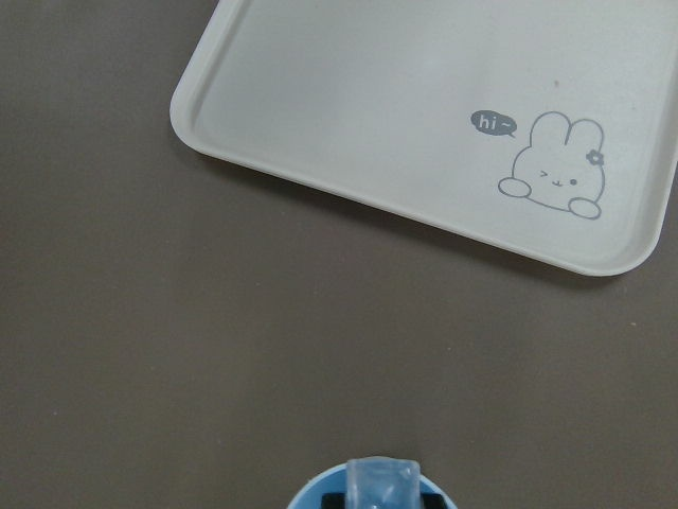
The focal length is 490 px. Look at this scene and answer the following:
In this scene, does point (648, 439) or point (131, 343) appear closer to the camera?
point (648, 439)

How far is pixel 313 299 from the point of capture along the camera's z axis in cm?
29.3

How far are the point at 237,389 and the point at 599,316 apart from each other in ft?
0.685

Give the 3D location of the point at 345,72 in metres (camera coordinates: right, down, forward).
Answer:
(0.004, -0.121, 0.329)

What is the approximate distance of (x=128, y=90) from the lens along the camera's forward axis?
346mm

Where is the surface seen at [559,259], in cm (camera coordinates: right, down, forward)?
(12.2, 0.4, 27.3)

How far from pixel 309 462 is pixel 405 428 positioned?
0.183 feet

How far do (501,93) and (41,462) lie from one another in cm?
35.8

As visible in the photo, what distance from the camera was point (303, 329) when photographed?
0.949 feet

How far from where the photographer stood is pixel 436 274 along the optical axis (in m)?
0.289

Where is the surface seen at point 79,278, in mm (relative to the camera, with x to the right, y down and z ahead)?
(-166, 16, 313)

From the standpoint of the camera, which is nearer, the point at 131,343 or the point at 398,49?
the point at 131,343

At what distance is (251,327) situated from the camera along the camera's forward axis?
0.961 ft

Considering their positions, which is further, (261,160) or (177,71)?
(177,71)

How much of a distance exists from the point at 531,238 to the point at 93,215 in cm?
27.7

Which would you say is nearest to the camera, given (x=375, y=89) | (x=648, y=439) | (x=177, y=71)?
(x=648, y=439)

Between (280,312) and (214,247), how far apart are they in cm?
6.0

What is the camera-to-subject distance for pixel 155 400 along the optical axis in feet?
0.944

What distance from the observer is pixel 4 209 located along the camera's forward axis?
1.089 feet

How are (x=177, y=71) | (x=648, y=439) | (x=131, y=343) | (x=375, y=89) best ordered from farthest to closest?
(x=177, y=71) > (x=375, y=89) > (x=131, y=343) > (x=648, y=439)

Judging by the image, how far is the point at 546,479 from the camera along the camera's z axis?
0.255m

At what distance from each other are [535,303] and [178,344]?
0.211 m

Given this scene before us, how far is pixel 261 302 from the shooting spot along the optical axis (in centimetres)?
29.6
